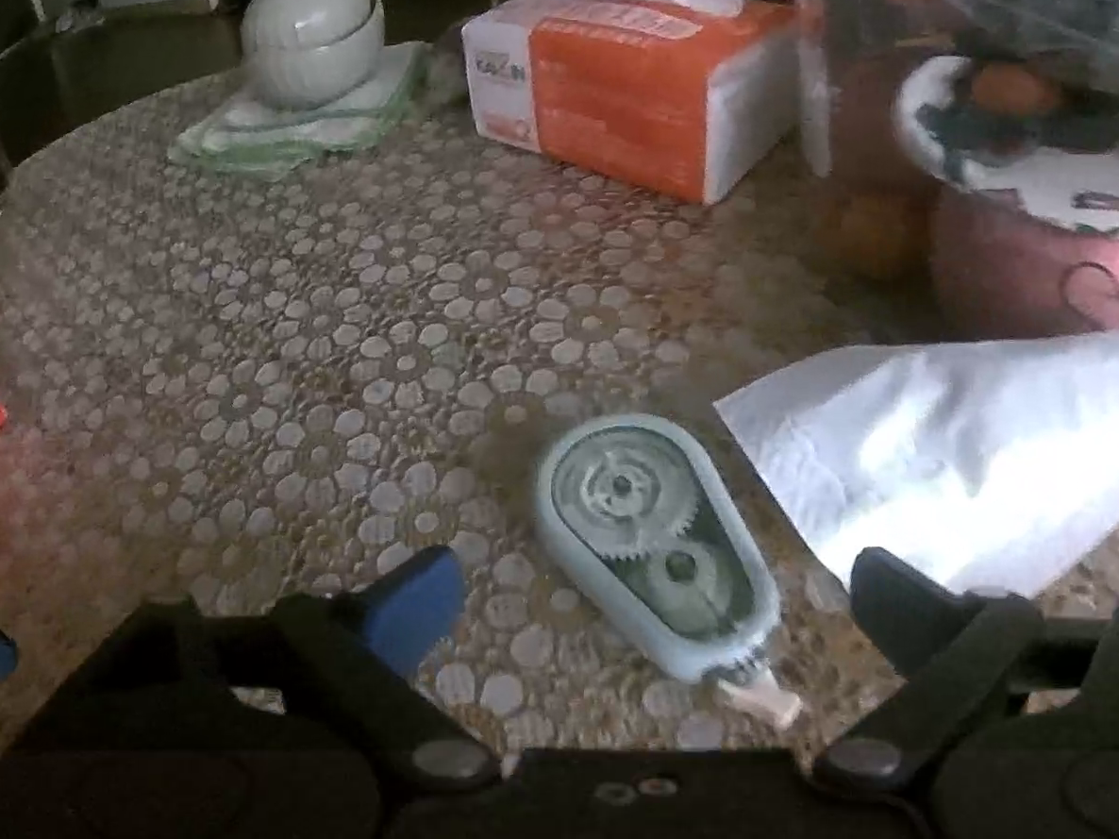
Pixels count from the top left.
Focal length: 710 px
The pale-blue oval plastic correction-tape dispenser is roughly 4cm across.
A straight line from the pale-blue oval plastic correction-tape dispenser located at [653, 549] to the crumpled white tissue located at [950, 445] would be 8cm long.
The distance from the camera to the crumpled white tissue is 18cm.
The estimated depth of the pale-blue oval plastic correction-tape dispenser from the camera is 17cm.
